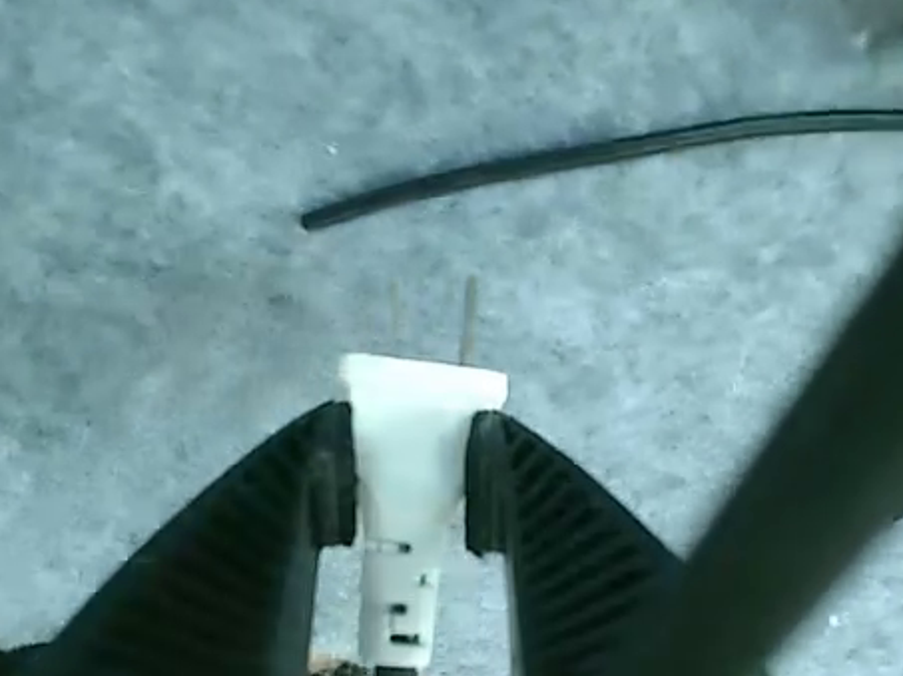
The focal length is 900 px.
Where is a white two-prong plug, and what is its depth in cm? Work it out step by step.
Location: (415, 387)
Edges: (392, 665), (425, 362)
Apparent size = √((425 − 392)² + (665 − 362)²) = 305 px
True size ≈ 4.3 cm
Depth = focal length × true size / apparent size = 900 × 4.3 / 305 = 12.7 cm
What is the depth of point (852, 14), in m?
0.13
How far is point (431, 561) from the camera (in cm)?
13.0
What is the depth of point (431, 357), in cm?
16.8
